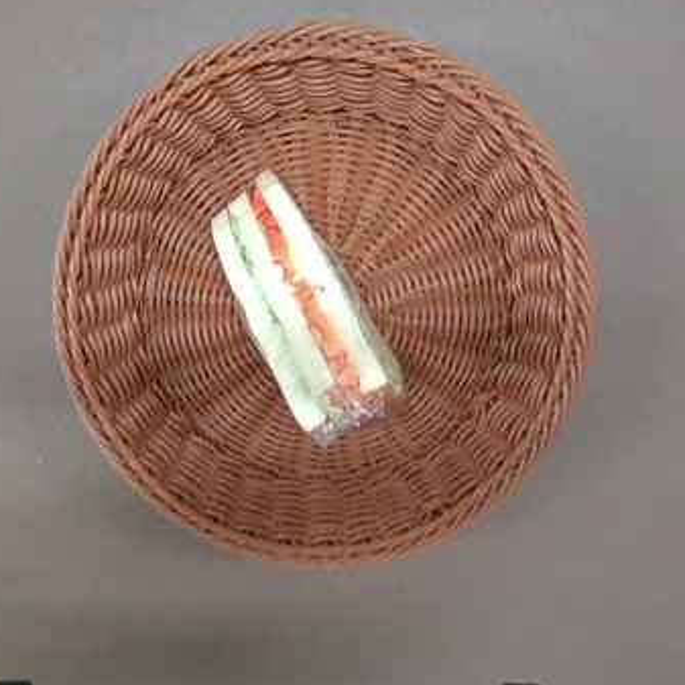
| the whole basket at x=419, y=171 width (real) (centimetres) | 28.7 |
